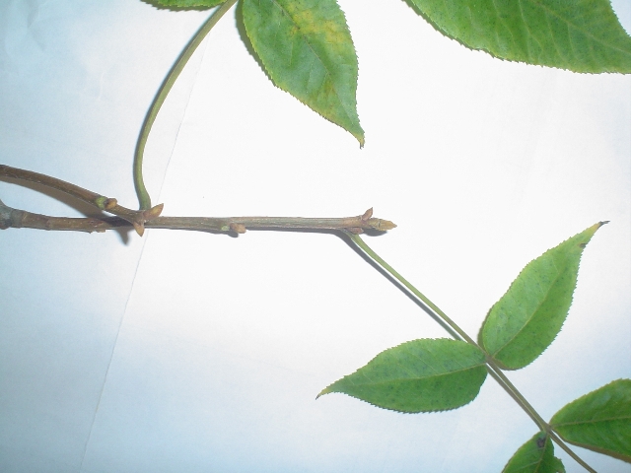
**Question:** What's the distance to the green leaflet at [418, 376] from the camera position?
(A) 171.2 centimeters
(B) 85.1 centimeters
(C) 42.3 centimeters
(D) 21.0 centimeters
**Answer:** (D)

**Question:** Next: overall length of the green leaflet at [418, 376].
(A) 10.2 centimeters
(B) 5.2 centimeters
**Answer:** (B)

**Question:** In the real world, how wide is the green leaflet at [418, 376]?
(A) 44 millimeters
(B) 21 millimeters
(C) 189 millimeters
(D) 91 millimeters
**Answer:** (B)

